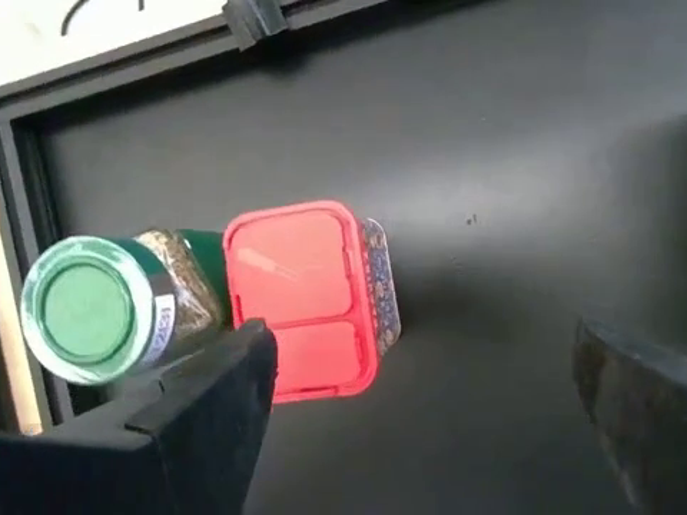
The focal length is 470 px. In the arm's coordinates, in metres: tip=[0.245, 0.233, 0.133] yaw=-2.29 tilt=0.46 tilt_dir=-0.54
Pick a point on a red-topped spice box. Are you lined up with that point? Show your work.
Red-topped spice box: pixel (298, 296)
Going straight down, the gripper lands at: (424, 326)
Offset right in the picture ≈ -0.040 m
Offset up in the picture ≈ 0.013 m
Picture right, in the arm's axes = (cos(yaw), sin(yaw)) = (cos(-2.29), sin(-2.29)) = (-0.659, -0.752)
Picture up, in the arm's axes = (-sin(yaw), cos(yaw)) = (0.752, -0.659)
Move = offset right · picture right + offset up · picture up = -0.040 · (-0.659, -0.752) + 0.013 · (0.752, -0.659) = (0.036, 0.022) m
Goal = tip + move = (0.245, 0.233) + (0.036, 0.022) = (0.281, 0.255) m
Distance to move = √(0.036² + 0.022²) = 0.042 m
Lined up (within 0.02 m)? 0.042 ≥ 0.02, so no
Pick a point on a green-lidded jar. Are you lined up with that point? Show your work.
Green-lidded jar: pixel (88, 308)
Going straight down, the gripper lands at: (424, 326)
Offset right in the picture ≈ -0.095 m
Offset up in the picture ≈ 0.008 m
Picture right, in the arm's axes = (cos(yaw), sin(yaw)) = (cos(-2.29), sin(-2.29)) = (-0.659, -0.752)
Picture up, in the arm's axes = (-sin(yaw), cos(yaw)) = (0.752, -0.659)
Move = offset right · picture right + offset up · picture up = -0.095 · (-0.659, -0.752) + 0.008 · (0.752, -0.659) = (0.069, 0.066) m
Goal = tip + move = (0.245, 0.233) + (0.069, 0.066) = (0.314, 0.299) m
Distance to move = √(0.069² + 0.066²) = 0.095 m
Lined up (within 0.02 m)? 0.095 ≥ 0.02, so no
